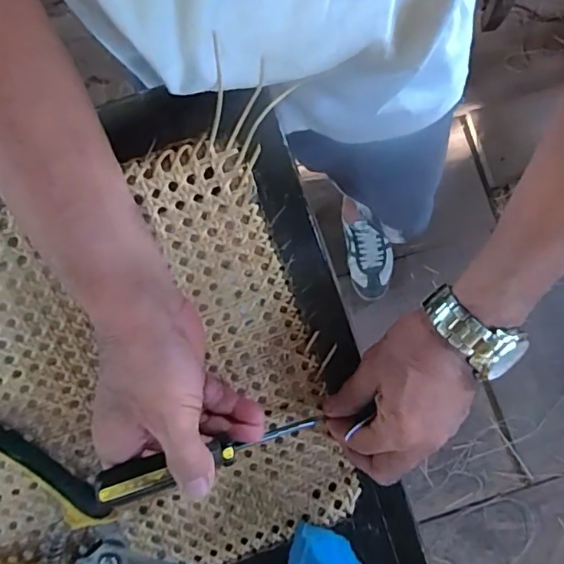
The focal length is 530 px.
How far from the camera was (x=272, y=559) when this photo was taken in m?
0.43

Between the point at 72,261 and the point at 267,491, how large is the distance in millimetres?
235

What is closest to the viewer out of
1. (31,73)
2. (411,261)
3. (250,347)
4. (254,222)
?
(31,73)

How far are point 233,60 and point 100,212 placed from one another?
0.12 meters

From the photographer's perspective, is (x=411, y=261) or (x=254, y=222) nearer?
(x=254, y=222)

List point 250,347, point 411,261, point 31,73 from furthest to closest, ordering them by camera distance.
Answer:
point 411,261 → point 250,347 → point 31,73

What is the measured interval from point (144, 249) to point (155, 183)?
0.180 feet

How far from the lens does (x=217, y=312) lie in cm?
39.6

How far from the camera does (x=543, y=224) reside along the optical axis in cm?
28.8

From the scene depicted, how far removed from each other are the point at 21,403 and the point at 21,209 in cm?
16.6

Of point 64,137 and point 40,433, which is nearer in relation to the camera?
point 64,137

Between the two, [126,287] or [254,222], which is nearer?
[126,287]

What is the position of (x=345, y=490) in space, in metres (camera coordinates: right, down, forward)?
(0.053, 0.163, 0.425)

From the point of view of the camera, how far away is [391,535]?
41.3cm

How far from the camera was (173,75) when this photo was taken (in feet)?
1.10

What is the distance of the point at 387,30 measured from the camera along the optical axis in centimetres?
32.6

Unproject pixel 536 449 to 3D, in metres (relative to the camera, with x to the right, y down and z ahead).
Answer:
(0.542, 0.351, 1.080)

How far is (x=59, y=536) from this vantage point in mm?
425

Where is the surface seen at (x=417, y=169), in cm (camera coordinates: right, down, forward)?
(17.3, -14.2, 64.2)

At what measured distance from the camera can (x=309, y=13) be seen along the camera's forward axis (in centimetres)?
29.4

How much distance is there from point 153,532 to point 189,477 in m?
0.11

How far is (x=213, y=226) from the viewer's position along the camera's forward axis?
1.223 feet

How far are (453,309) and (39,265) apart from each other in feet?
0.92
